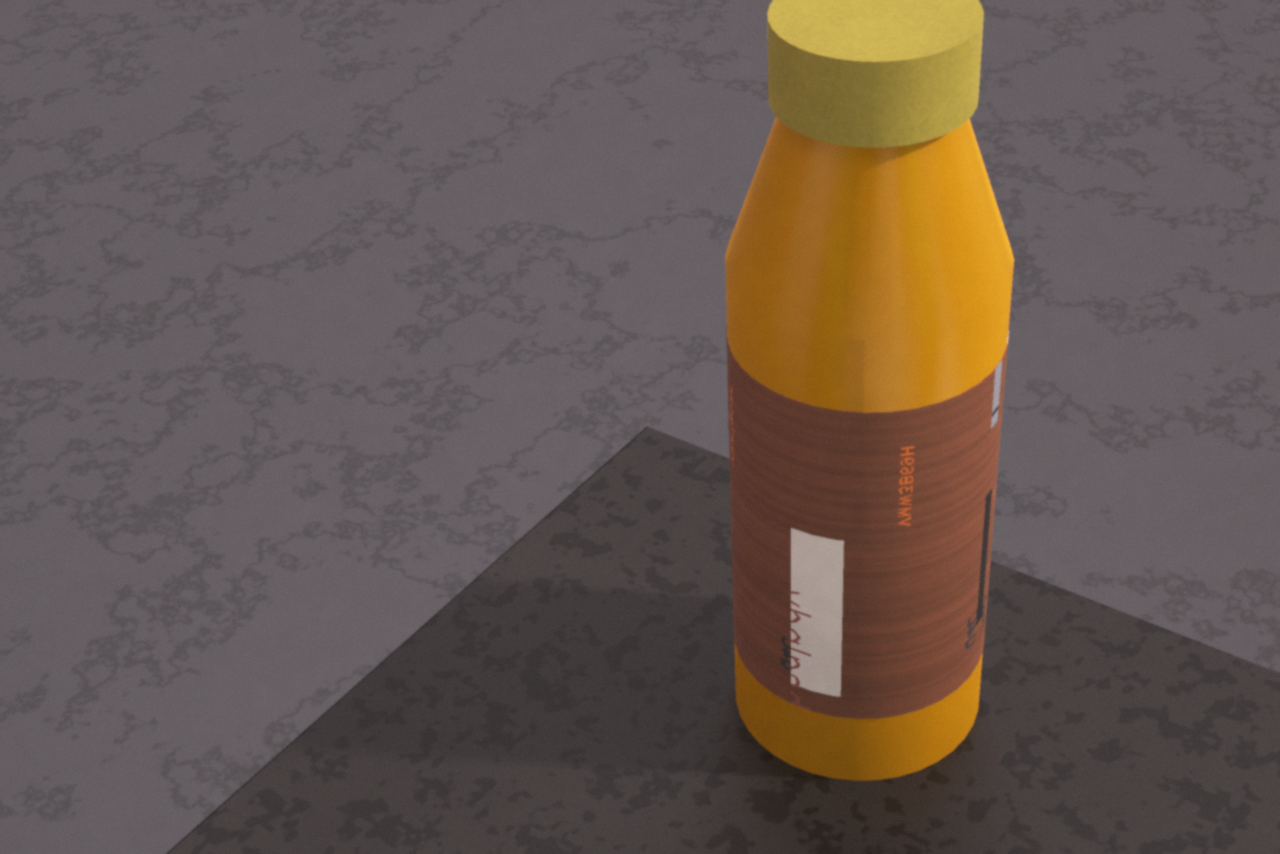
Euclidean distance the spot at pixel [1234, 631] to the bottle at pixel [865, 389]: 1407 mm.
the spot at pixel [990, 304] depth (from camera): 288 mm.
the spot at pixel [721, 505] minus the bottle at pixel [865, 389] depth: 111 mm.
the spot at pixel [939, 110] depth estimate: 270 mm.
distance between the spot at pixel [982, 471] and the spot at pixel [311, 513]: 1522 mm.
